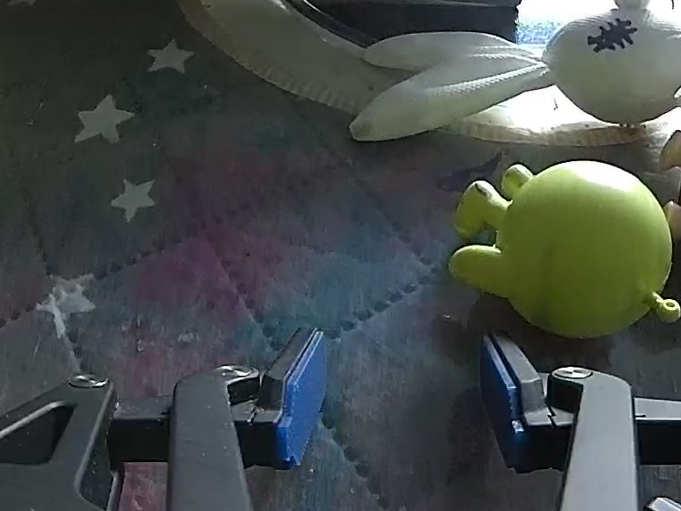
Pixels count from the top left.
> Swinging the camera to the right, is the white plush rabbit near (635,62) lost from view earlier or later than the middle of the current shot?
Later
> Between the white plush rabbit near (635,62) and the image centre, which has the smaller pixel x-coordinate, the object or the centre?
The centre
